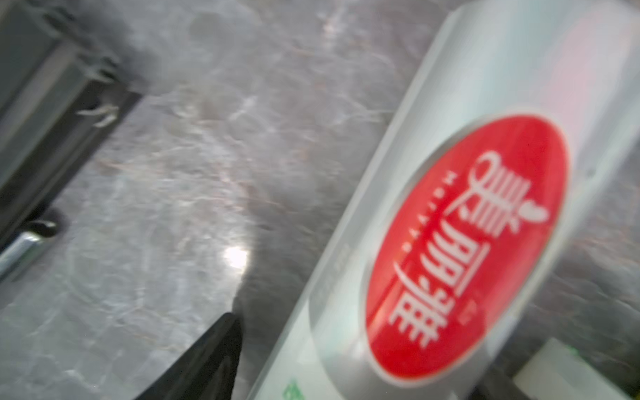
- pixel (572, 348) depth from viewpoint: 9.8 centimeters
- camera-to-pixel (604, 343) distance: 9.7 centimeters
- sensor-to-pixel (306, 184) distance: 9.2 centimeters
